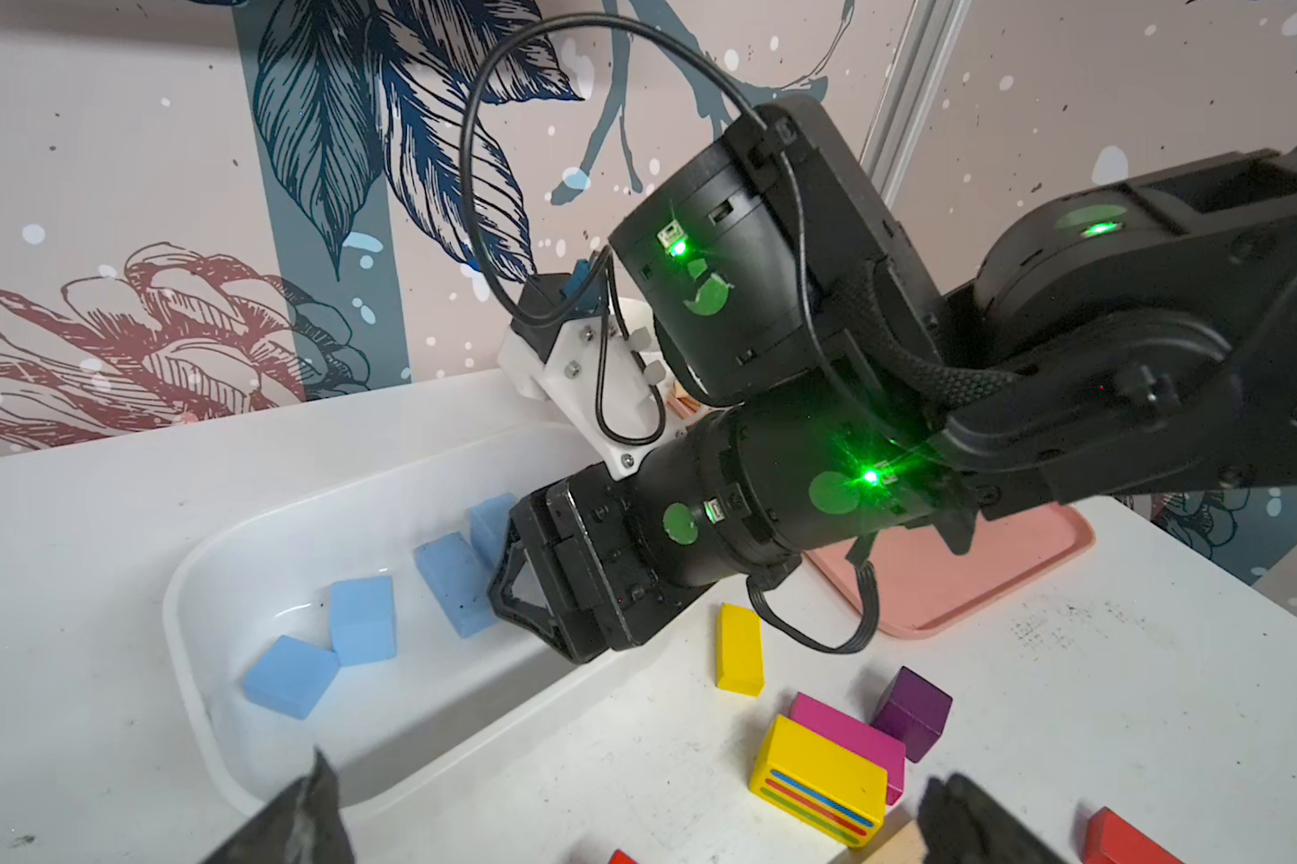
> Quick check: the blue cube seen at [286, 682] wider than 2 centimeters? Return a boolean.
true
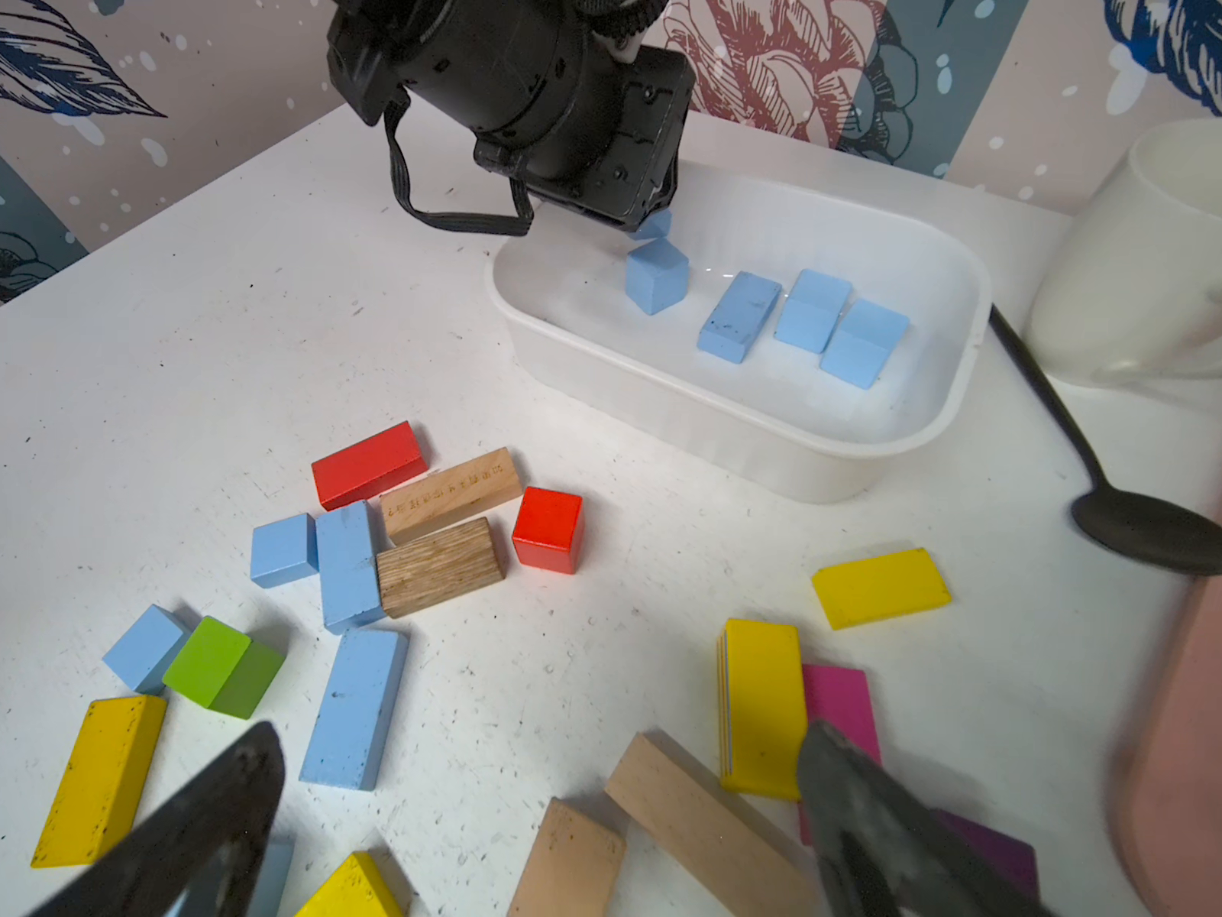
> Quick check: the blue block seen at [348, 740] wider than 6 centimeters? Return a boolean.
false
